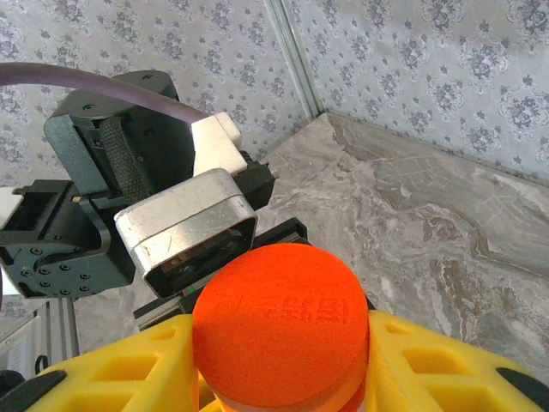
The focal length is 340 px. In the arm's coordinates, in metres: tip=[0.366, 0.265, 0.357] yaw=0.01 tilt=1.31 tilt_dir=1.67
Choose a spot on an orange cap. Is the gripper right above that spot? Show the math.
Orange cap: pixel (280, 321)
Spot straight below the gripper: (279, 333)
Gap right in the picture ≈ 0.004 m
Gap up in the picture ≈ -0.003 m
Picture right, in the arm's axes = (cos(yaw), sin(yaw)) = (cos(0.01), sin(0.01)) = (1.000, 0.010)
Picture up, in the arm's axes = (-sin(yaw), cos(yaw)) = (-0.010, 1.000)
Move = gap right · picture right + gap up · picture up = 0.004 · (1.000, 0.010) + (-0.003) · (-0.010, 1.000) = (0.004, -0.003) m
Target = tip + move = (0.366, 0.265) + (0.004, -0.003) = (0.370, 0.262) m
Length of the move = √(0.004² + (-0.003)²) = 0.005 m
Lined up (within 0.02 m)? 0.005 < 0.02, so yes
